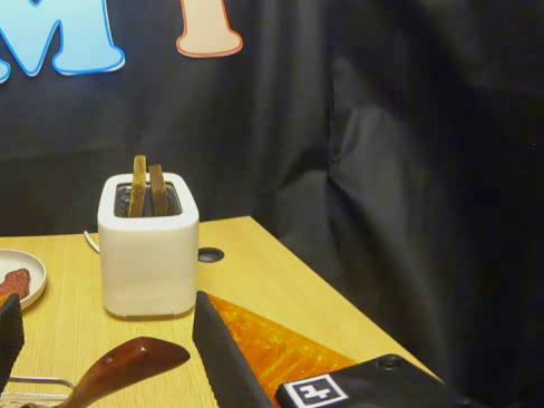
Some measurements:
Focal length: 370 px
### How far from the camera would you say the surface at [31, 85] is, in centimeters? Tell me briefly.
The camera sees the surface at [31, 85] at a depth of 55.5cm.

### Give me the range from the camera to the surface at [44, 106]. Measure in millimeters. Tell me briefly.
Looking through the camera, the surface at [44, 106] is about 583mm away.

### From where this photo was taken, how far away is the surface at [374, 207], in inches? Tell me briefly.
From where the picture was taken, the surface at [374, 207] is about 30.1in away.

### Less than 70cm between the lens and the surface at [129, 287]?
yes

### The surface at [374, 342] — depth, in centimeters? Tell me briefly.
From where the picture was taken, the surface at [374, 342] is about 40.3cm away.

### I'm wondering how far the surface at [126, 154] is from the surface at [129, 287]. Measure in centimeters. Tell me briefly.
The distance of the surface at [129, 287] from the surface at [126, 154] is about 41.9cm.

